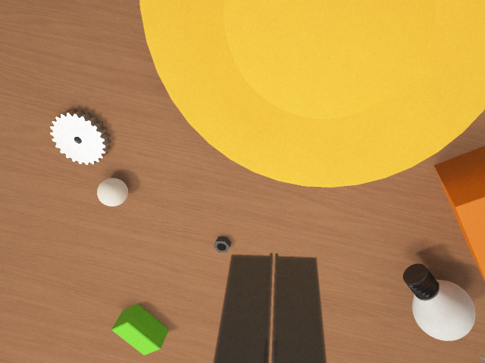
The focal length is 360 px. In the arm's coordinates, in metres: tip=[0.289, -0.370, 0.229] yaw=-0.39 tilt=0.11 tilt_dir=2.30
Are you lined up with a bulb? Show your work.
Bulb: at (439, 305)
Spot straight below the gripper: (308, 72)
Error right in the image: about 0.143 m
Error up in the image: about -0.202 m
Image right, in the arm's axes = (cos(yaw), sin(yaw)) = (cos(-0.39), sin(-0.39)) = (0.925, -0.380)
Image up, in the arm's axes = (-sin(yaw), cos(yaw)) = (0.380, 0.925)
Move = error right * image right + error up * image up = 0.143 * (0.925, -0.380) + (-0.202) * (0.380, 0.925) = (0.056, -0.241) m
Goal = tip + move = (0.289, -0.370) + (0.056, -0.241) = (0.345, -0.611) m
Length of the move = sqrt(0.056^2 + (-0.241)^2) = 0.247 m
Lined up (within 0.02 m)? 0.247 >= 0.02, so no
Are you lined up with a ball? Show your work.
Ball: at (112, 192)
Spot straight below the gripper: (308, 72)
Error right in the image: about -0.180 m
Error up in the image: about -0.122 m
Image right, in the arm's axes = (cos(yaw), sin(yaw)) = (cos(-0.39), sin(-0.39)) = (0.925, -0.380)
Image up, in the arm's axes = (-sin(yaw), cos(yaw)) = (0.380, 0.925)
Move = error right * image right + error up * image up = -0.180 * (0.925, -0.380) + (-0.122) * (0.380, 0.925) = (-0.213, -0.044) m
Goal = tip + move = (0.289, -0.370) + (-0.213, -0.044) = (0.076, -0.414) m
Length of the move = sqrt((-0.213)^2 + (-0.044)^2) = 0.217 m
Lined up (within 0.02 m)? 0.217 >= 0.02, so no
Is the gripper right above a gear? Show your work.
Gear: at (80, 136)
Spot straight below the gripper: (308, 72)
Error right in the image: about -0.207 m
Error up in the image: about -0.071 m
Image right, in the arm's axes = (cos(yaw), sin(yaw)) = (cos(-0.39), sin(-0.39)) = (0.925, -0.380)
Image up, in the arm's axes = (-sin(yaw), cos(yaw)) = (0.380, 0.925)
Move = error right * image right + error up * image up = -0.207 * (0.925, -0.380) + (-0.071) * (0.380, 0.925) = (-0.218, 0.013) m
Goal = tip + move = (0.289, -0.370) + (-0.218, 0.013) = (0.071, -0.357) m
Length of the move = sqrt((-0.218)^2 + 0.013^2) = 0.218 m
Lined up (within 0.02 m)? 0.218 >= 0.02, so no
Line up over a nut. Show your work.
Nut: at (221, 247)
Spot straight below the gripper: (308, 72)
Error right in the image: about -0.081 m
Error up in the image: about -0.198 m
Image right, in the arm's axes = (cos(yaw), sin(yaw)) = (cos(-0.39), sin(-0.39)) = (0.925, -0.380)
Image up, in the arm's axes = (-sin(yaw), cos(yaw)) = (0.380, 0.925)
Move = error right * image right + error up * image up = -0.081 * (0.925, -0.380) + (-0.198) * (0.380, 0.925) = (-0.150, -0.152) m
Goal = tip + move = (0.289, -0.370) + (-0.150, -0.152) = (0.139, -0.522) m
Length of the move = sqrt((-0.150)^2 + (-0.152)^2) = 0.214 m
Already lined up (within 0.02 m)? 0.214 >= 0.02, so no
